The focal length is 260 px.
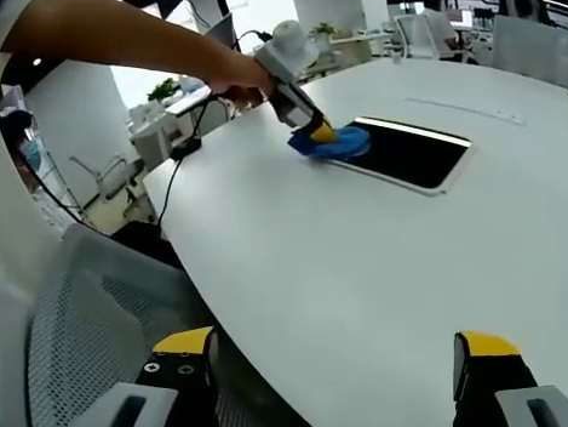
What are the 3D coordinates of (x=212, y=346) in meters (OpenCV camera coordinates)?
(-0.031, 0.054, 0.093)

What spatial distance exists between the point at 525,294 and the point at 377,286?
0.453 feet

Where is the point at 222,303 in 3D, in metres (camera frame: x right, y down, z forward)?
(-0.065, 0.091, 0.244)

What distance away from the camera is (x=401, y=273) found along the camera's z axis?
0.665ft

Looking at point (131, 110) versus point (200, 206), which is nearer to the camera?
point (200, 206)

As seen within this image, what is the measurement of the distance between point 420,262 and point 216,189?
1.131 feet

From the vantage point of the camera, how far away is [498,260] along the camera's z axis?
0.17 metres

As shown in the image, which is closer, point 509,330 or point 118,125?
point 509,330

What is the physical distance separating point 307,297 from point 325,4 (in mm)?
5353

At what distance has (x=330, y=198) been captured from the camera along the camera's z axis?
1.032 ft

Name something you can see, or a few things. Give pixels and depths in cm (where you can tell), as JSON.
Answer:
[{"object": "dark mirror", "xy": [406, 153]}, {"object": "mesh chair", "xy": [91, 335]}, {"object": "white counter", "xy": [503, 250], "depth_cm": 17.2}, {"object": "blue cloth", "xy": [330, 149], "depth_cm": 36.9}]

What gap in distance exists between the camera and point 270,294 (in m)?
0.23

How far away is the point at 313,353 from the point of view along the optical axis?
177 millimetres

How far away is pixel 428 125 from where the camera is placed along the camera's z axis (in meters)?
0.38

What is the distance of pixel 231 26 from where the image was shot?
690 mm

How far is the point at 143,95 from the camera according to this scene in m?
3.16

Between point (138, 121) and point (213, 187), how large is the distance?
2316 mm

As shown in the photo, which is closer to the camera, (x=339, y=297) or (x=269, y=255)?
(x=339, y=297)
